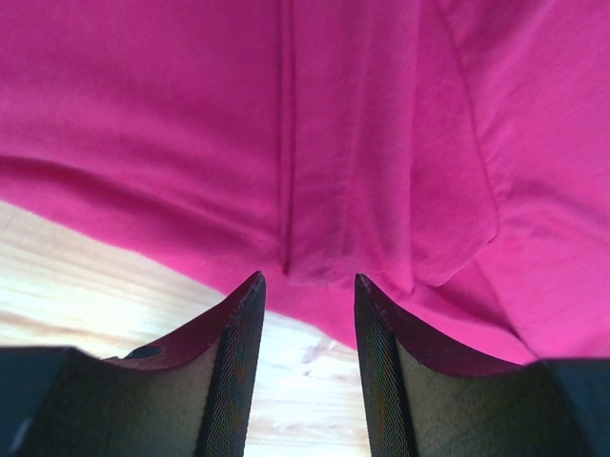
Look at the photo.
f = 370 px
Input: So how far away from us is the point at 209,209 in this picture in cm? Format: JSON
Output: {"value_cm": 14.9}
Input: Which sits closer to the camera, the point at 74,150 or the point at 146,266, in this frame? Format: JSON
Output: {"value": "point at 74,150"}
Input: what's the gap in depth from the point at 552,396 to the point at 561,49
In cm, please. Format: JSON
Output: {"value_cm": 10.7}
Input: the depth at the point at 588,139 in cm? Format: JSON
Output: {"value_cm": 17.6}
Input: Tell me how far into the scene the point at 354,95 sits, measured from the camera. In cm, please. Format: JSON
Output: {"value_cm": 12.1}
